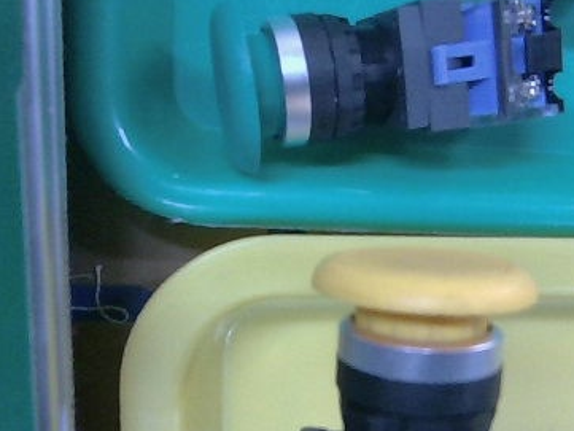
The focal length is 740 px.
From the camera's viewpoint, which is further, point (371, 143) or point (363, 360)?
point (371, 143)

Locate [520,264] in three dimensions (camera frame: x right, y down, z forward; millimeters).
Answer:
(58, 12, 178)

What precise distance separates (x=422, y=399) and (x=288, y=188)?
0.227 feet

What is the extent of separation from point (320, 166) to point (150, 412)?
7.2cm

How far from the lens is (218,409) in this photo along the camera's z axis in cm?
20.5

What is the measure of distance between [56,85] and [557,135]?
13.6 centimetres

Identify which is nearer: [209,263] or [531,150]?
[209,263]

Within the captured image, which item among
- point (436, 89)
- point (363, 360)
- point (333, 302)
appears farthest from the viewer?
point (333, 302)

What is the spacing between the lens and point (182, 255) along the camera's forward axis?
20.1 centimetres

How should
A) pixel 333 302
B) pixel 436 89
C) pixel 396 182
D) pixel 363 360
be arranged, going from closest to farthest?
1. pixel 363 360
2. pixel 436 89
3. pixel 396 182
4. pixel 333 302

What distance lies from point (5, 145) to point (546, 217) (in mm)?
125

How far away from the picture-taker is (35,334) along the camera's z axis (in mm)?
131

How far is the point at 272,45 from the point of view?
16.3 cm

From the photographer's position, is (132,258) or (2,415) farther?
(132,258)

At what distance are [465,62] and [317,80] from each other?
0.114 ft

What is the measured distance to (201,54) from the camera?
194 millimetres

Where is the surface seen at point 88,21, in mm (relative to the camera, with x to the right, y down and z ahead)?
(-43, -42, 168)

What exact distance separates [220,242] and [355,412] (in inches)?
3.17

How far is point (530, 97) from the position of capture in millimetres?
169

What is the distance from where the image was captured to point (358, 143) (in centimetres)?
19.3

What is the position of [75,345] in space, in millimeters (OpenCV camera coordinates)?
(-56, 35, 200)

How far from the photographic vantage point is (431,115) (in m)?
0.164

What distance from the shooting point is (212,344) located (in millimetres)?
187
